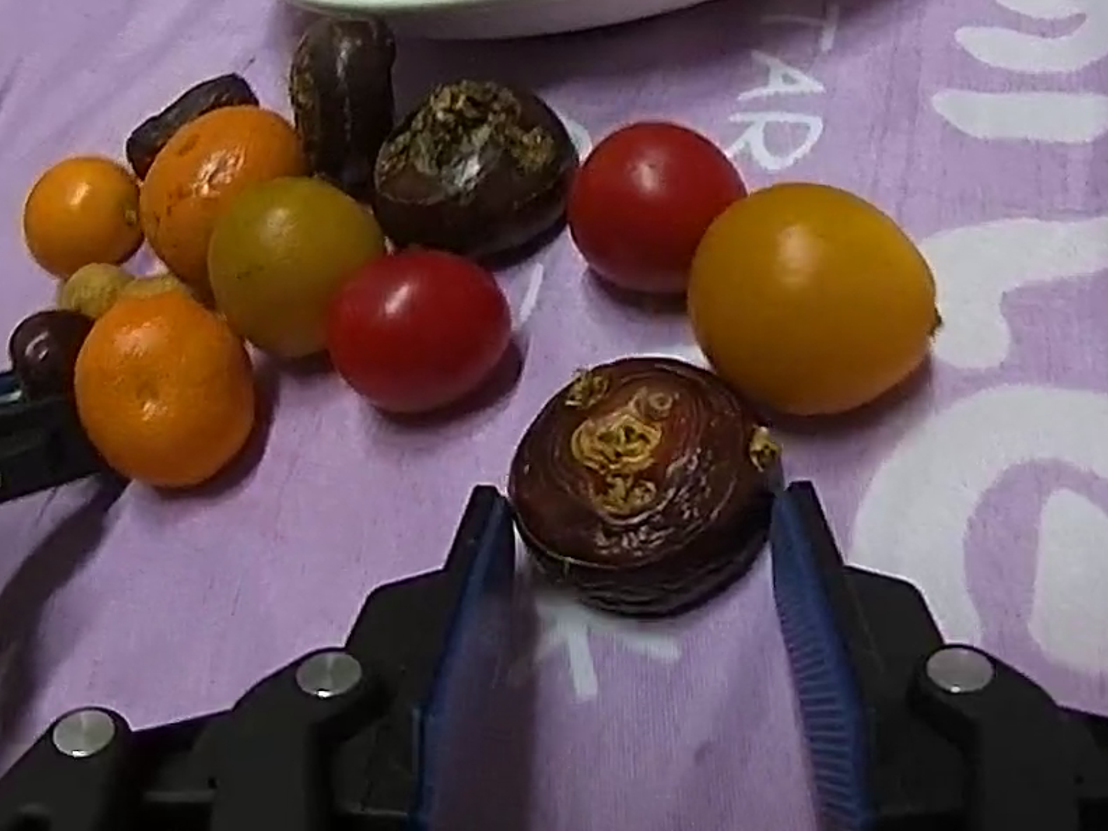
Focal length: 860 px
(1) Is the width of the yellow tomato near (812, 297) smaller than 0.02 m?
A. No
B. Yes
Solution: A
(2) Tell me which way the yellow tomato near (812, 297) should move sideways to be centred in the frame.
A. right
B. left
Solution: B
